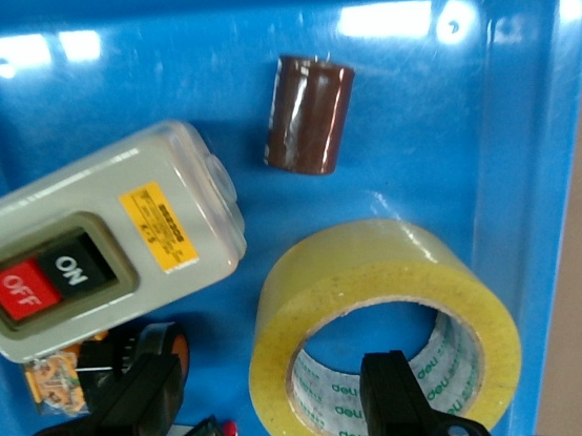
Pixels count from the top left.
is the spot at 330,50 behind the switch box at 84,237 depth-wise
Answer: Yes
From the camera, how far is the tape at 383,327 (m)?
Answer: 0.216 meters
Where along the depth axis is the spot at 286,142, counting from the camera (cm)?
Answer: 15.8 centimeters
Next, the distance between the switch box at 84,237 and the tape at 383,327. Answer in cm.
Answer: 15.2 centimeters
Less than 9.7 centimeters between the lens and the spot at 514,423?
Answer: No
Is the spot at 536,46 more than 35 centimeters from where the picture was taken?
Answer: No
